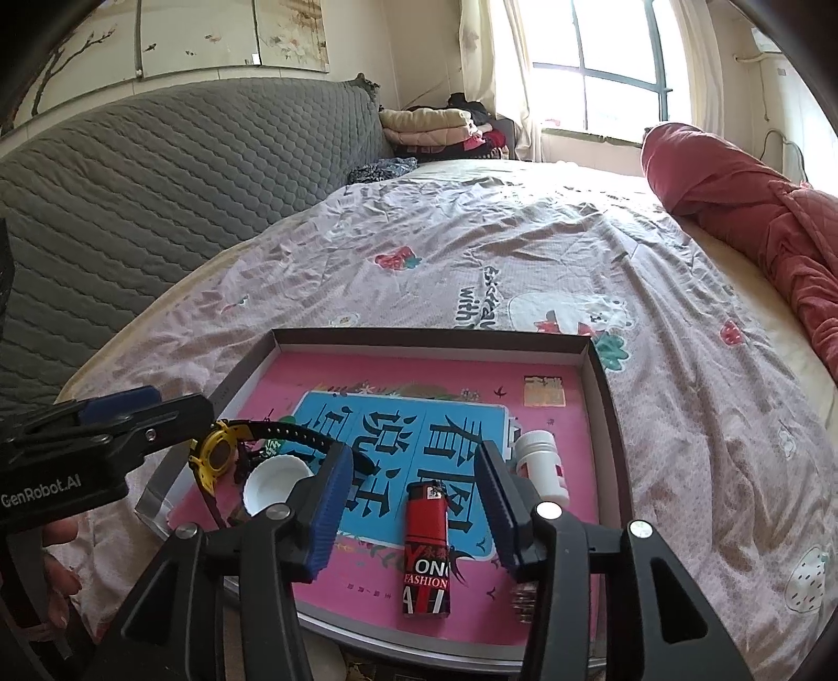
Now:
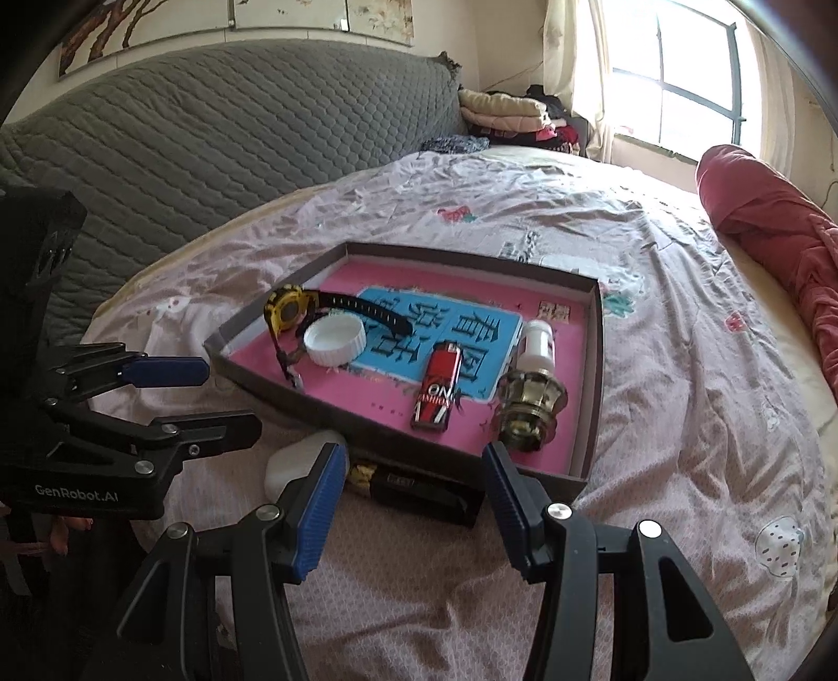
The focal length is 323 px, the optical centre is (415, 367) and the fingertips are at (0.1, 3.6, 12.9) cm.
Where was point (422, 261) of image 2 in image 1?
[368, 345]
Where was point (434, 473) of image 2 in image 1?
[446, 665]
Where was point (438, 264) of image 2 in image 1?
[388, 347]
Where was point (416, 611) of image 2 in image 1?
out of view
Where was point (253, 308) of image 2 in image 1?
[179, 452]
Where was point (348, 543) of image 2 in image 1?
out of view
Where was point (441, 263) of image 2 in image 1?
[392, 345]
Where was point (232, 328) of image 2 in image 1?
[162, 482]
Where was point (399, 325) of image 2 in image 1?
[356, 460]
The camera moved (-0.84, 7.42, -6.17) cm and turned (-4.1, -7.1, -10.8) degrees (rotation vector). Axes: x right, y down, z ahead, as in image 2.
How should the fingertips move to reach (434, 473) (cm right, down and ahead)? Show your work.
Same point in image 1: (446, 665)
Lens distortion: too large to triangulate
Depth ≈ 17.2 cm
Right of the camera ≈ 1.0 cm
Down from the camera ≈ 5.9 cm
From the fingertips = (right, down, depth) − fingertips = (1.0, 5.9, 17.2) − (0.1, 3.6, 12.9) = (0.9, 2.3, 4.3) cm
Would closing now pinch that exact spot? no
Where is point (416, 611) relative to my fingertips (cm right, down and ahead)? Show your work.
Same point in image 1: out of view, so can't triangulate
Depth ≈ 12.3 cm
Right of the camera ≈ 0.0 cm
Down from the camera ≈ 11.8 cm
From the fingertips = (right, down, depth) − fingertips = (0.0, 11.8, 12.3) − (0.1, 3.6, 12.9) = (-0.1, 8.2, -0.6) cm
Would closing now pinch that exact spot? no
